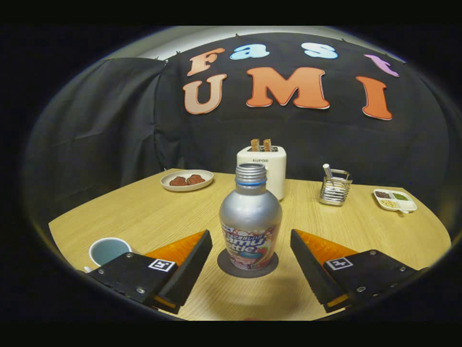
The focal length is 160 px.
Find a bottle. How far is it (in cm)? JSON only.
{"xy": [251, 211], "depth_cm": 14.8}
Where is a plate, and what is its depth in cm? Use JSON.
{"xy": [206, 175], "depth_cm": 63.1}
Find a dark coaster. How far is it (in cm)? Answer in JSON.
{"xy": [247, 273], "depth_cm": 19.1}
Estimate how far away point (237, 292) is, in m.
0.165
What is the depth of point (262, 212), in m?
0.149
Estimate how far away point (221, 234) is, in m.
0.296
